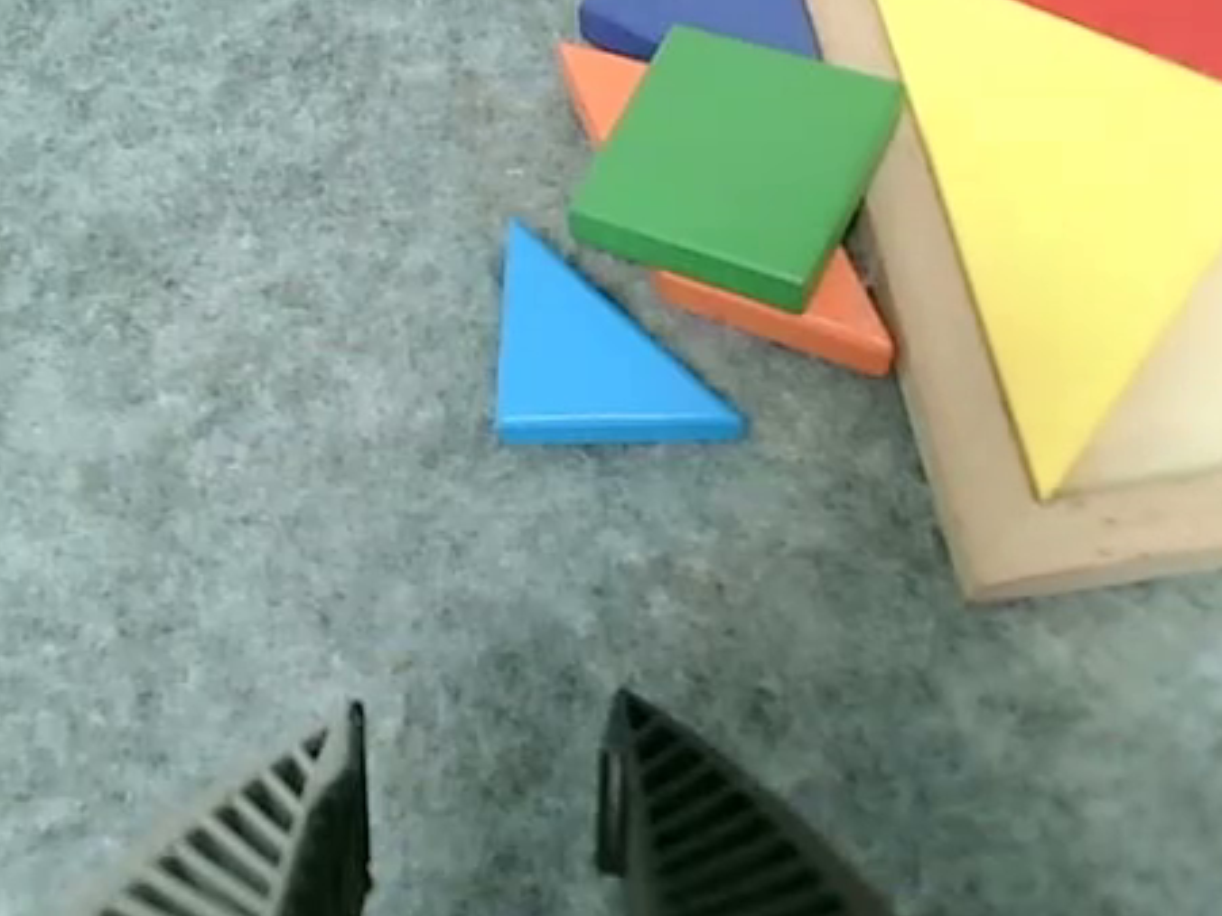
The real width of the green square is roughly 3.3 centimetres.
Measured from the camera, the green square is 16.2 centimetres away.
